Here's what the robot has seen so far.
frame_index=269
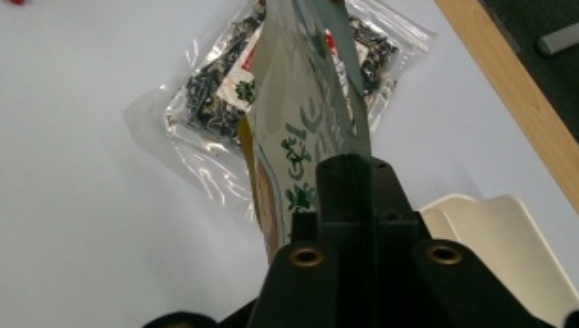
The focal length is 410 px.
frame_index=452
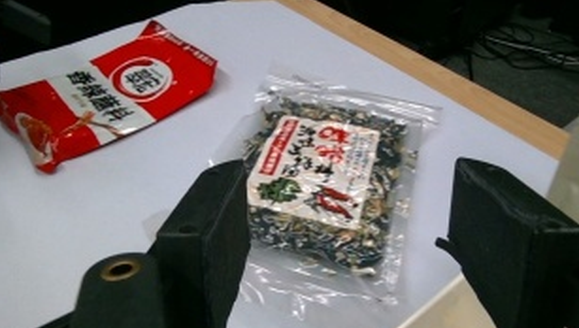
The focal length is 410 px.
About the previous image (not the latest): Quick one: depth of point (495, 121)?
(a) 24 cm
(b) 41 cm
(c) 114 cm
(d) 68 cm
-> b
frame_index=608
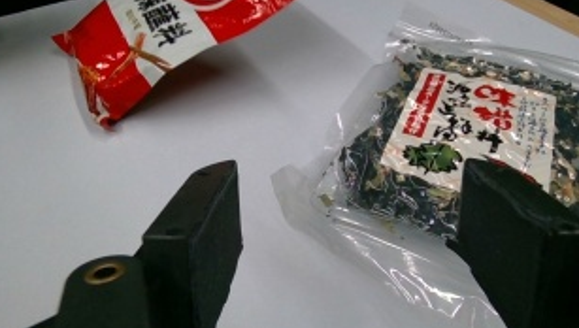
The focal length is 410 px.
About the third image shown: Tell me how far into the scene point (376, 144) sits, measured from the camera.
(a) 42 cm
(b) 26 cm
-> b
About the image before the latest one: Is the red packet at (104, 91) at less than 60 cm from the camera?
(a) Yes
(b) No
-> a
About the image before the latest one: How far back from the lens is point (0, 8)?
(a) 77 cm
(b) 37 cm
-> b
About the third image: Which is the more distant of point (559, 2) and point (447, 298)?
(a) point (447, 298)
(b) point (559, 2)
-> b
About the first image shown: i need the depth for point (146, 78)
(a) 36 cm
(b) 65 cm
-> a
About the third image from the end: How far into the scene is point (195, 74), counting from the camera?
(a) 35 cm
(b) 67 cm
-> a
